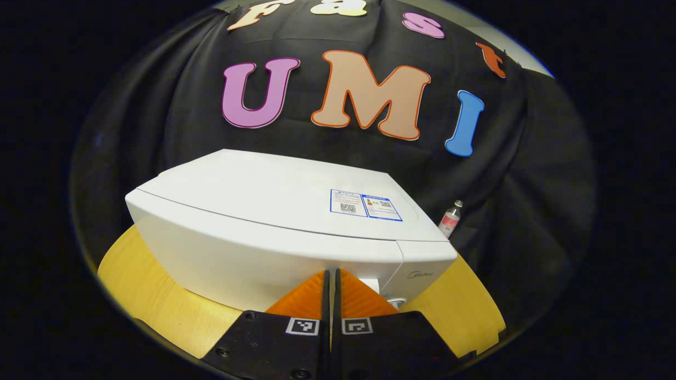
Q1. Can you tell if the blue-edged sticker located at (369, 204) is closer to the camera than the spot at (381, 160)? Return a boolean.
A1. True

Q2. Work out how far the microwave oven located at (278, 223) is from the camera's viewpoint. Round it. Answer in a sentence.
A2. The range from the camera to the microwave oven located at (278, 223) is 14 cm.

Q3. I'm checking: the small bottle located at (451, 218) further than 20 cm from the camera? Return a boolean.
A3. True

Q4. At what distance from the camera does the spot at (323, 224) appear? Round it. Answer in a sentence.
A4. The spot at (323, 224) sits 15 cm from the camera.

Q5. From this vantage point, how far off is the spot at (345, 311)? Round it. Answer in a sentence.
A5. The spot at (345, 311) appears at a camera distance of 8 cm.

